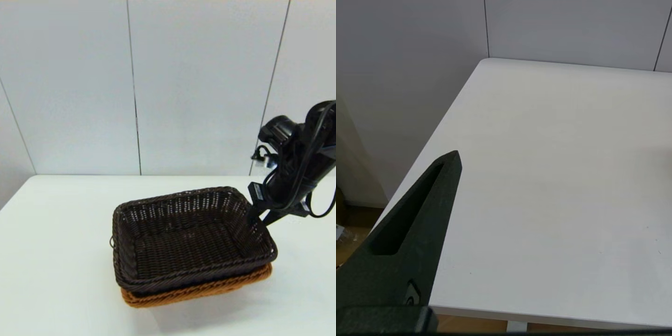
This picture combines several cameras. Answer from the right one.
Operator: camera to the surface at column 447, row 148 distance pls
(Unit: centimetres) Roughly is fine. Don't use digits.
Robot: forty-seven centimetres
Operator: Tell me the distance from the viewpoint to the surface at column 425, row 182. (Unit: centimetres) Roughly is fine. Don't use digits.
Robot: ten centimetres
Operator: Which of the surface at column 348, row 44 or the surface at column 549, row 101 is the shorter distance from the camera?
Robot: the surface at column 549, row 101
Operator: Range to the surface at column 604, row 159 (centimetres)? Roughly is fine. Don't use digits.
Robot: forty-four centimetres
